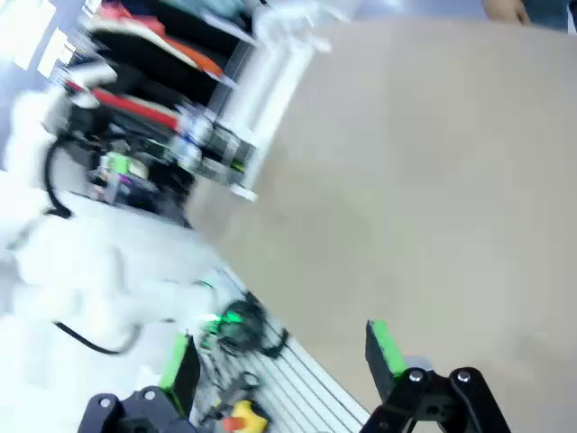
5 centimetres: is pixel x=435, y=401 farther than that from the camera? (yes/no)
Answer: yes
